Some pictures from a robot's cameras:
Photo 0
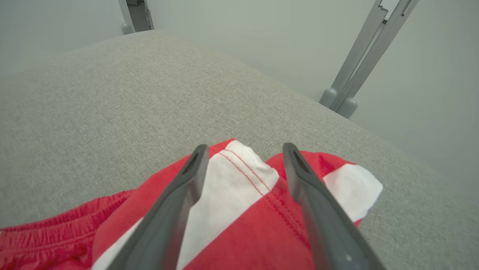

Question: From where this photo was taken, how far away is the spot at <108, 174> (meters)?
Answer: 0.188 m

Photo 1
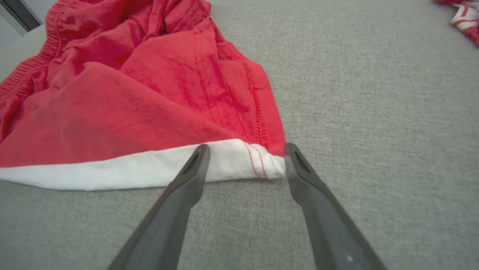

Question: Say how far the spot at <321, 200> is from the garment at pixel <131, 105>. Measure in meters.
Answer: 0.118 m

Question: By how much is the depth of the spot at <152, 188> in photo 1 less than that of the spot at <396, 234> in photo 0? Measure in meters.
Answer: 0.054 m

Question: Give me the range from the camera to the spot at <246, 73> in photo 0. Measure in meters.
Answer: 0.349 m

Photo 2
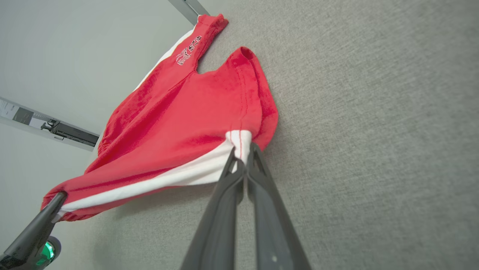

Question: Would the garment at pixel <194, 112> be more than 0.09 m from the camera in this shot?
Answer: Yes

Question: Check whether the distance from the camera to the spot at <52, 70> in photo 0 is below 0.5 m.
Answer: Yes

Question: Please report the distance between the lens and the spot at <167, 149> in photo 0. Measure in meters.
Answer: 0.211 m

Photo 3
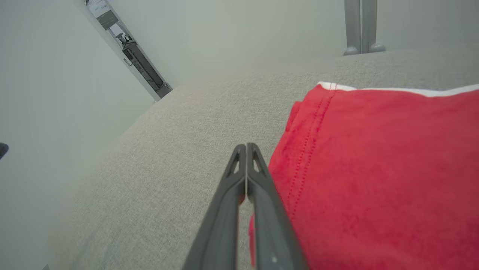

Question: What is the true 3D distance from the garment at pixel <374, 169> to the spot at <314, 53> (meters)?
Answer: 0.601 m

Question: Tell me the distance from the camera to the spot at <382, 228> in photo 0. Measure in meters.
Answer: 0.176 m

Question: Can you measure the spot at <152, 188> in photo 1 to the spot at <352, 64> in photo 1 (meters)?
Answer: 0.180 m

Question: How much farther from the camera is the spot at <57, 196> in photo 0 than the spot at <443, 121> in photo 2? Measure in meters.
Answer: 0.083 m

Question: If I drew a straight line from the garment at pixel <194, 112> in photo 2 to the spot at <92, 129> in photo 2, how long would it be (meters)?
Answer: 1.260 m

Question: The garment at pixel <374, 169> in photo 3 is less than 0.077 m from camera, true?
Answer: No

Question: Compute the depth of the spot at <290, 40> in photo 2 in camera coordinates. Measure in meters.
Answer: 0.174 m

